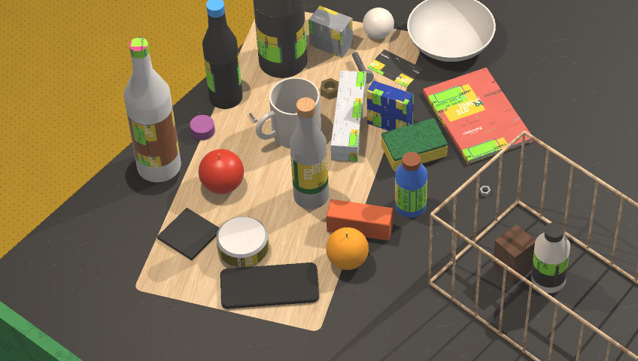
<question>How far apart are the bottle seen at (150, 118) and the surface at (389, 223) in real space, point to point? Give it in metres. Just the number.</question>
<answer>0.43</answer>
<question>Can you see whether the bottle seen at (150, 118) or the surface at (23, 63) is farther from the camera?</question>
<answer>surface at (23, 63)</answer>
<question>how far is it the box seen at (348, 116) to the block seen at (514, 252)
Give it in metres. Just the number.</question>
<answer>0.42</answer>
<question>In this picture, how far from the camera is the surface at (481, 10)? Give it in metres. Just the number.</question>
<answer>3.07</answer>
